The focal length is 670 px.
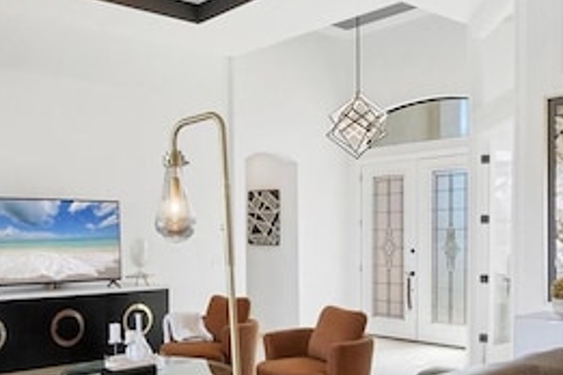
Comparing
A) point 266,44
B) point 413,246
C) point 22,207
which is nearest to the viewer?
point 22,207

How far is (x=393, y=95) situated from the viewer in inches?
340

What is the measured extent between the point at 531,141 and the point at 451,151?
10.1 ft

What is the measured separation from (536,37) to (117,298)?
421 cm

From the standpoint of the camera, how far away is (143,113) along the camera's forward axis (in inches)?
286

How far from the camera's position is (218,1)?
20.1ft

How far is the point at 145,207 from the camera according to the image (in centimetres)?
723

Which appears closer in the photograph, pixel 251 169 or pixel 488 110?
pixel 488 110

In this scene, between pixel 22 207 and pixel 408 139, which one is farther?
pixel 408 139

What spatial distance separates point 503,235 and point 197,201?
3.32 metres

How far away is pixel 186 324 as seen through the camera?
5.90 m

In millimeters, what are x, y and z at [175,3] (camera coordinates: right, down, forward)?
(-994, -1687, 6176)

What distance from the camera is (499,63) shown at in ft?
22.4

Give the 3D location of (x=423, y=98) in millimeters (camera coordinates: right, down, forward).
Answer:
(1656, -1050, 8354)

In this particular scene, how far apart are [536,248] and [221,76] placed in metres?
4.05

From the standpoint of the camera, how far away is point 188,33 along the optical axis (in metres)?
6.61

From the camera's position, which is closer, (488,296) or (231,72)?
(488,296)

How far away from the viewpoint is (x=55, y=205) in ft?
20.7

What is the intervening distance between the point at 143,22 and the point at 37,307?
9.24ft

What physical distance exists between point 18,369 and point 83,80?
9.82 feet

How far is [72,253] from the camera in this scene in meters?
6.39

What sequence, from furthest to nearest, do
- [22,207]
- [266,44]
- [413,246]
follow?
[413,246] > [266,44] > [22,207]

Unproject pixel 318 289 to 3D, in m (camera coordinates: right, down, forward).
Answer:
(0.44, 1.32, 8.60)
